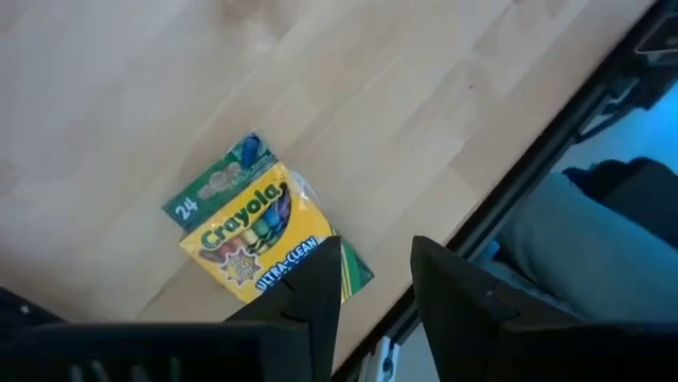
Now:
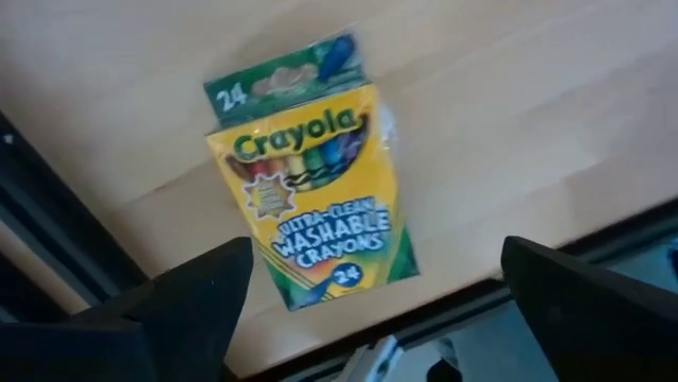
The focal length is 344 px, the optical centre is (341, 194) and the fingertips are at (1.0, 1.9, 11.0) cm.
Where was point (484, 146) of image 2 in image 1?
[380, 166]
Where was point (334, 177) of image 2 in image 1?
[281, 233]
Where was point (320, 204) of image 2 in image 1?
[279, 256]
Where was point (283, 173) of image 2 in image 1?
[243, 246]
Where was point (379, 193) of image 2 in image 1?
[316, 231]
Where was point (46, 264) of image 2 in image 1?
out of view
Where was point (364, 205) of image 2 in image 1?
[310, 243]
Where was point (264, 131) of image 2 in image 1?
[218, 222]
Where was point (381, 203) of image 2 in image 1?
[321, 237]
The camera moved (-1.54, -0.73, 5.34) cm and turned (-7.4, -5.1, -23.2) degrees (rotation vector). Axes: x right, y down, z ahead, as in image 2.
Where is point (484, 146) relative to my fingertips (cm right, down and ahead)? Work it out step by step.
In image 1: (380, 166)
Lens distortion: small
Without the rotation = (380, 166) rotated by (7.4, 5.1, 23.2) degrees = (429, 146)
Shift in x = 429 - 484 = -55 px
Pixels from centre = 429 - 341 = 88 px
Depth = (focal length × move right - pixels from centre × move ahead) / shift = (344 × (-1.54) - 88 × 5.34) / (-55) = (-529.76 - 469.92) / (-55) = -999.68 / (-55) = 18.2 cm
Right of the camera = (x - centre x) × depth / focal length = (484 - 341) × 18.2 / 344 = 7.6 cm
Down from the camera = (y - centre y) × depth / focal length = (146 - 194) × 18.2 / 344 = -2.5 cm
From the fingertips = (right, down, depth) - fingertips = (7.6, -2.5, 18.2) - (1.0, 1.9, 11.0) = (6.6, -4.4, 7.2) cm
If I closed now, would that point be between the fingertips? no
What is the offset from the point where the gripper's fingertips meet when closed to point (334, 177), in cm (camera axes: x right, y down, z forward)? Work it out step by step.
In image 1: (281, 233)
Lens distortion: small
Without the rotation = (281, 233) rotated by (7.4, 5.1, 23.2) degrees = (310, 169)
Shift in x = 310 - 334 = -24 px
Pixels from centre = 310 - 341 = -31 px
Depth = (focal length × move right - pixels from centre × move ahead) / shift = (344 × (-1.54) - (-31) × 5.34) / (-24) = (-529.76 - (-165.54)) / (-24) = -364.22 / (-24) = 15.2 cm
Right of the camera = (x - centre x) × depth / focal length = (334 - 341) × 15.2 / 344 = -0.3 cm
Down from the camera = (y - centre y) × depth / focal length = (177 - 194) × 15.2 / 344 = -0.8 cm
From the fingertips = (right, down, depth) - fingertips = (-0.3, -0.8, 15.2) - (1.0, 1.9, 11.0) = (-1.3, -2.7, 4.2) cm
If I closed now, would that point be between the fingertips? no
